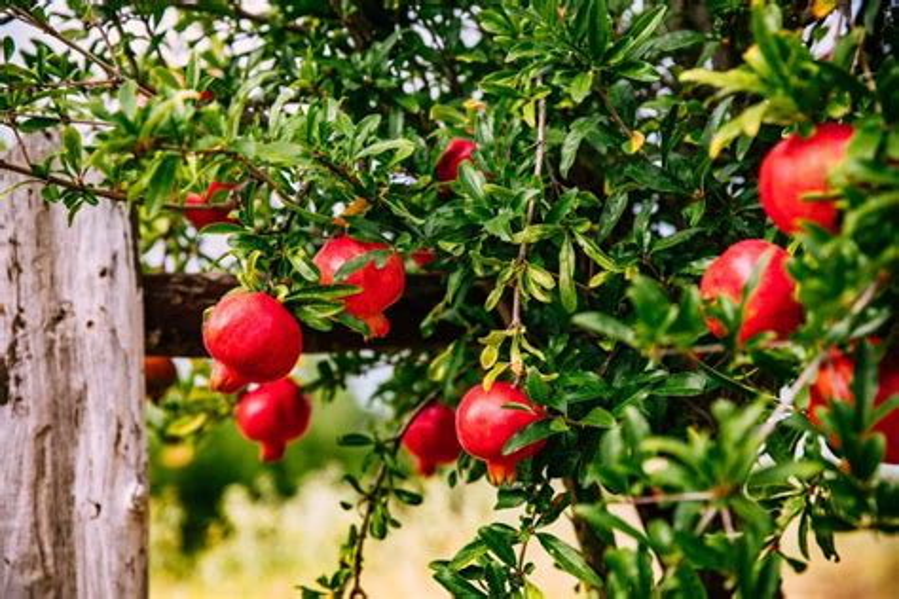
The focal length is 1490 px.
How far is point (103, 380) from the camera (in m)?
1.63
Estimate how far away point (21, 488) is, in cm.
154.8
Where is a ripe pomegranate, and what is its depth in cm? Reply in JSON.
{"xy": [803, 177], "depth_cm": 105.9}
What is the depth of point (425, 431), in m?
1.74
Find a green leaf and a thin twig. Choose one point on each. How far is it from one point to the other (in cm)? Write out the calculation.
Green leaf: at (568, 275), depth ≈ 131.7 cm
Thin twig: at (528, 220), depth ≈ 129.4 cm
Difference across the image ≈ 6.0 cm
Depth difference = 131.7 - 129.4 = 2.3 cm
Total distance = √(difference across the image² + depth difference²) = √(6.0² + 2.3²) = 6.4 cm
